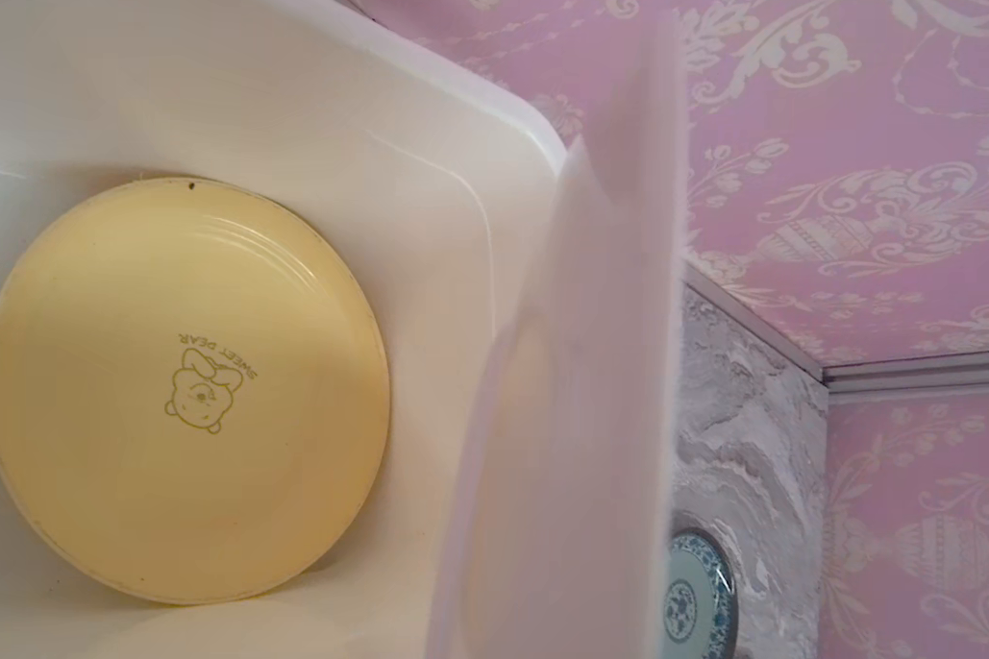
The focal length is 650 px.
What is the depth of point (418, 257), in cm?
36.2
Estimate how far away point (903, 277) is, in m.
0.649
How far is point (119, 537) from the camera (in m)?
0.296
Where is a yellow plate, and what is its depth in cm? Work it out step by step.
Location: (184, 356)
Endpoints: (119, 588), (250, 194)
Size in the image = √((250 − 119)² + (588 − 194)²) = 415 px
True size ≈ 19.0 cm
Depth = focal length × true size / size in the image = 650 × 19.0 / 415 = 29.8 cm
